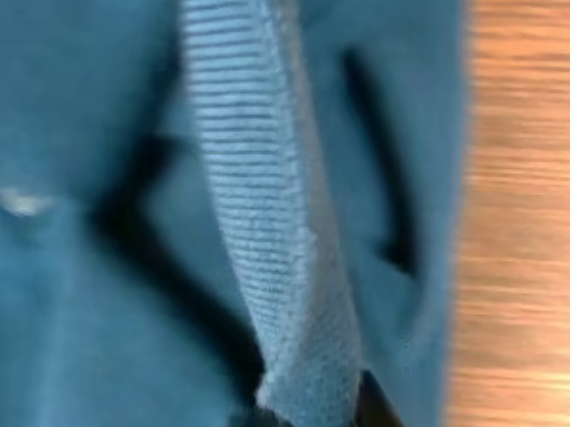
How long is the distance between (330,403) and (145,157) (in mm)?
117

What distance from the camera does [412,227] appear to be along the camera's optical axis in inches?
6.63

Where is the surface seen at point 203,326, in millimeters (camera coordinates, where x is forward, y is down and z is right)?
(183, 32, -23)

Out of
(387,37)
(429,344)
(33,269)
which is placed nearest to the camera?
(387,37)

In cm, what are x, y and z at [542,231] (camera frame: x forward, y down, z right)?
(16.6, 0.5, 7.1)

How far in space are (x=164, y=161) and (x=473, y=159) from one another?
3.43 inches

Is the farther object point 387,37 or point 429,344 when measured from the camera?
point 429,344

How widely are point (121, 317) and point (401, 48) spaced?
0.110 meters

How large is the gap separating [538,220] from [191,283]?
0.100 meters

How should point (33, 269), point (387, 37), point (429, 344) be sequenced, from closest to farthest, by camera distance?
point (387, 37), point (429, 344), point (33, 269)

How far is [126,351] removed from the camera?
0.186m

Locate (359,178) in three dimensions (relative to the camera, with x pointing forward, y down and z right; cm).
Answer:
(16.7, -1.0, 2.1)

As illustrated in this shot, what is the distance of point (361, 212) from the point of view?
16.8 cm

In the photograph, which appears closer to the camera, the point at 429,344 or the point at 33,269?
the point at 429,344

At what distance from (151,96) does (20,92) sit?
36mm

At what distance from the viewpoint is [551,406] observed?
17.8 cm

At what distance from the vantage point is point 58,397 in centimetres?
19.5

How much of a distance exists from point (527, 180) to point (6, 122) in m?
0.145

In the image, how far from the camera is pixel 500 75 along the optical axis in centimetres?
15.9

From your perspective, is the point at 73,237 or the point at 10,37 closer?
the point at 10,37

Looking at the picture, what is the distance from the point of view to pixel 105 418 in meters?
0.190

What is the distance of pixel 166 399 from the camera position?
0.608 feet

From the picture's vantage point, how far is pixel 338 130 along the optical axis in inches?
6.43
